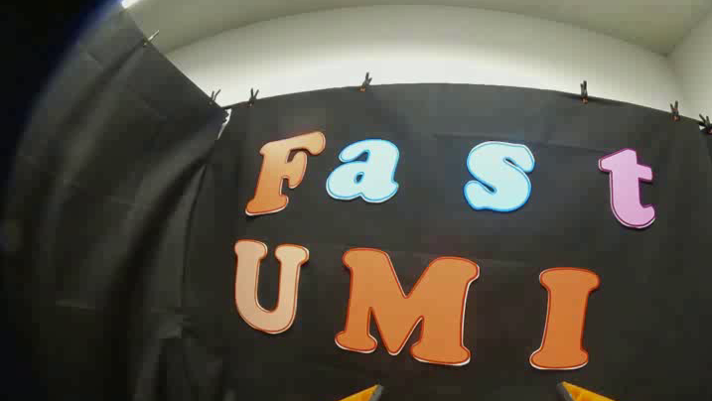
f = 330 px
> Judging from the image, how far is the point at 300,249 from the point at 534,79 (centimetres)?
The distance is about 139.9 cm.
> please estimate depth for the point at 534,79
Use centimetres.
137.2 cm from the camera.
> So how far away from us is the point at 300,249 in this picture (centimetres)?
102.7 cm or so.
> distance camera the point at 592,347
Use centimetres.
Roughly 58.1 cm from the viewpoint.
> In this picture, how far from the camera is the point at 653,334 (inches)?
20.4 in or so.
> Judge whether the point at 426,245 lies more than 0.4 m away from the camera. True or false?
true
